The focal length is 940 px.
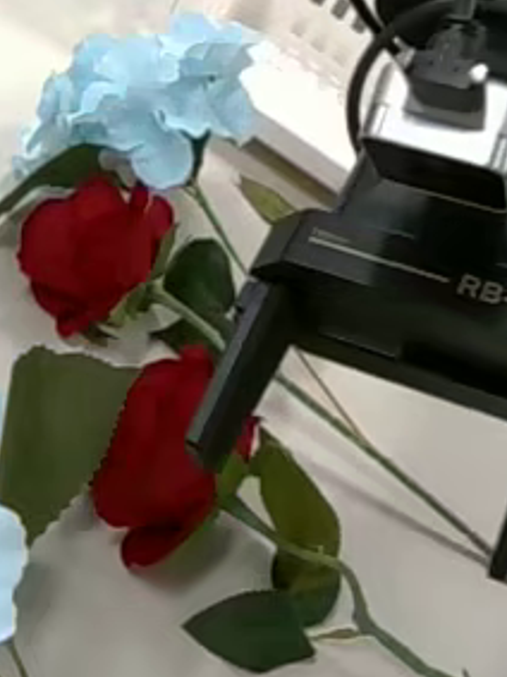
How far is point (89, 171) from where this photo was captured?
48.3cm

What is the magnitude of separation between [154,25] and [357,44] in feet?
0.819

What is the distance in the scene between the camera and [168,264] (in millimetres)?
546

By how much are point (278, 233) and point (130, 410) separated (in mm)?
115

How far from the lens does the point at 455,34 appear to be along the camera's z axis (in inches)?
8.77

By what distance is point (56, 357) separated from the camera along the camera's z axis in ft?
1.137

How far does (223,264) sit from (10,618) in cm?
33.2

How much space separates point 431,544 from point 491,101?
0.326 m

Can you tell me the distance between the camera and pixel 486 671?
46.1 centimetres

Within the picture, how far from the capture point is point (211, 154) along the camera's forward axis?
708mm

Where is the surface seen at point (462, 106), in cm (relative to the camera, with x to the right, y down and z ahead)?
(5.2, -5.8, 22.6)

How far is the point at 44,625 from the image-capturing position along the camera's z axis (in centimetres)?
37.5

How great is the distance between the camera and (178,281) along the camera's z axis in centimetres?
54.4

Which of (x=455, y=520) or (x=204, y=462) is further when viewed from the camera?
(x=455, y=520)

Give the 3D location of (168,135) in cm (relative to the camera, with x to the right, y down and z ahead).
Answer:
(-4.3, -10.5, 48.0)

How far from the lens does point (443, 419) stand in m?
0.596

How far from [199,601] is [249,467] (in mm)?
60

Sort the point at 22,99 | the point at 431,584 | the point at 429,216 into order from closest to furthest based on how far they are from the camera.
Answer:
the point at 429,216
the point at 431,584
the point at 22,99

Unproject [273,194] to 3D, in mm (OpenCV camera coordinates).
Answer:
(16, -109, 705)

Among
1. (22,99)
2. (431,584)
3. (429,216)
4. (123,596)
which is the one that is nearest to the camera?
(429,216)

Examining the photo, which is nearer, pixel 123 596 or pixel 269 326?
pixel 269 326

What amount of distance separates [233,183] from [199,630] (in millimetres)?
374

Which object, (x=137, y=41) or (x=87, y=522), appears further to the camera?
(x=137, y=41)
